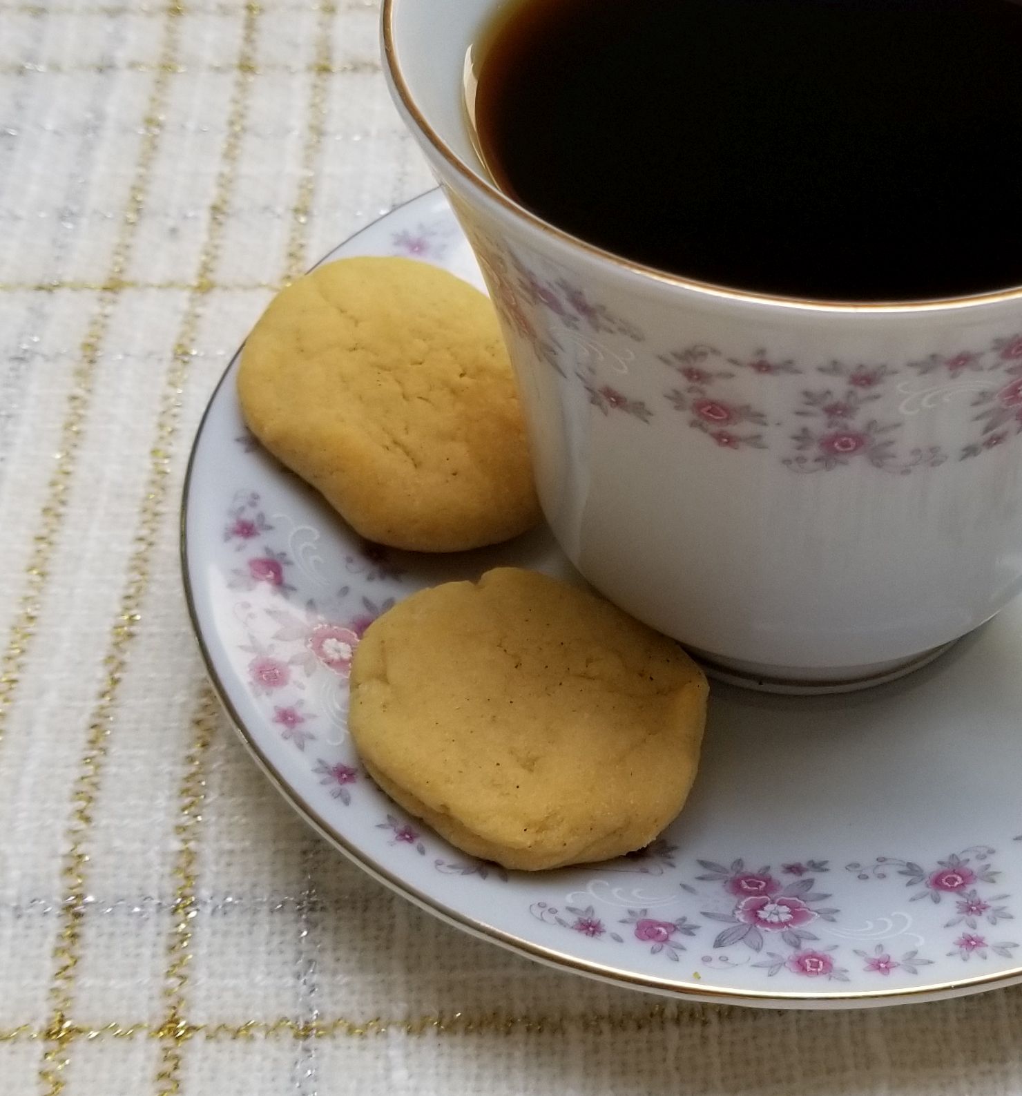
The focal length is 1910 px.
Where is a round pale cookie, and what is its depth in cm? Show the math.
Location: (526, 719)
Edges: (351, 670), (693, 765)
Size in pixels = √((693 - 351)² + (765 - 670)²) = 355 px
Real size ≈ 4.7 cm
Distance = focal length × real size / size in pixels = 1910 × 4.7 / 355 = 25.3 cm
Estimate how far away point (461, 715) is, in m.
0.251
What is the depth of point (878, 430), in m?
0.220
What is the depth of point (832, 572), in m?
0.242
